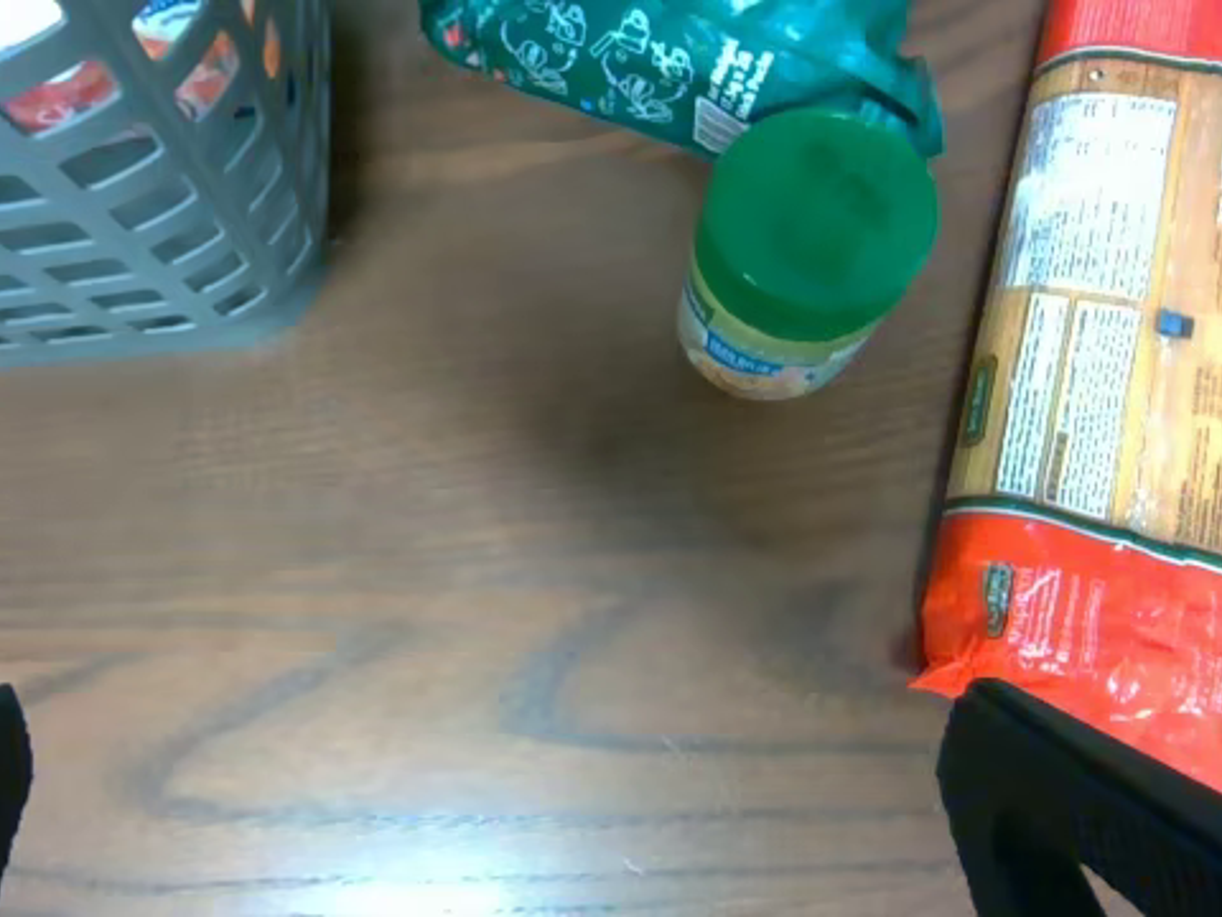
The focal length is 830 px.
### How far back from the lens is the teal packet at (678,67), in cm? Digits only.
28.5

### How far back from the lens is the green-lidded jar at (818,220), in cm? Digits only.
23.5

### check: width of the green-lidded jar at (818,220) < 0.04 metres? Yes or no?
No

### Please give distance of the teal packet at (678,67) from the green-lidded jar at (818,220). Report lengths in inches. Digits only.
3.5

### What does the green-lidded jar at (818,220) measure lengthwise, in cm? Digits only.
9.2

